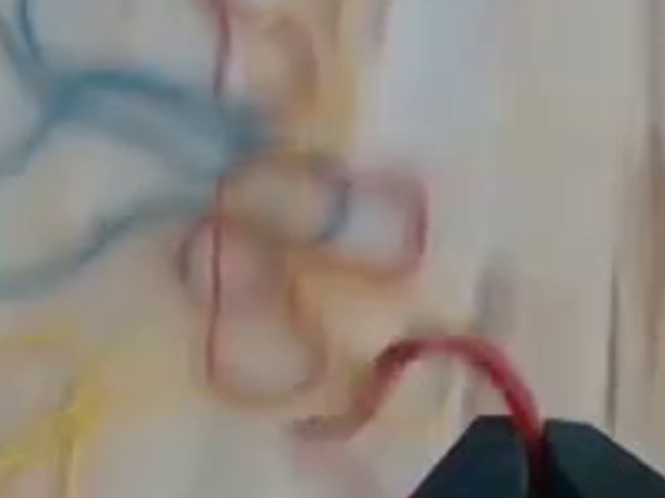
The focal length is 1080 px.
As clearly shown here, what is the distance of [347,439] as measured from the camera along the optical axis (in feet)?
1.030

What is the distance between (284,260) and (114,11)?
113mm

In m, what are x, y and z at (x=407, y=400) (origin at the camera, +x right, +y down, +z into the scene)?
(0.023, 0.045, 0.322)

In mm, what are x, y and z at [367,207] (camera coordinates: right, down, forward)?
(12, -13, 355)

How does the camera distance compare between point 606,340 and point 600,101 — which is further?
point 600,101

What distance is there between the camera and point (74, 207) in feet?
1.132

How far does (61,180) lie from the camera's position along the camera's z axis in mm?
350

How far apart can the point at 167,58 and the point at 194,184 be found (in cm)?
5.2

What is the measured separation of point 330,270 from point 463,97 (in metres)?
0.086

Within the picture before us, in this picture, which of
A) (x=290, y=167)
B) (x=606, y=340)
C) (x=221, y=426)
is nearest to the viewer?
(x=221, y=426)

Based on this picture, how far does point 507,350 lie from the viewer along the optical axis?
1.093ft

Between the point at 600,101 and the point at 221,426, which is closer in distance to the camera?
the point at 221,426

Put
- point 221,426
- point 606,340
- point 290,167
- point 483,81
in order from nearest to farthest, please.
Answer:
1. point 221,426
2. point 606,340
3. point 290,167
4. point 483,81

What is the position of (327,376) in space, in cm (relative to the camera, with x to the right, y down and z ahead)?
(-0.1, 3.8, 32.3)

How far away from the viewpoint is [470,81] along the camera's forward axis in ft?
1.264

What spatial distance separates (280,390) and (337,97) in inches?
4.31

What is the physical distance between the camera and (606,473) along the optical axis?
0.291 feet

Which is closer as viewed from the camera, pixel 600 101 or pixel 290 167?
pixel 290 167

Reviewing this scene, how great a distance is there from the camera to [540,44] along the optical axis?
0.398 metres

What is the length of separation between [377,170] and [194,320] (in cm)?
8.0

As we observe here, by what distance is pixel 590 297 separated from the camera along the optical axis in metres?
0.346

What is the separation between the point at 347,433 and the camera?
1.032ft

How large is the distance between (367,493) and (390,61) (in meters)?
0.158
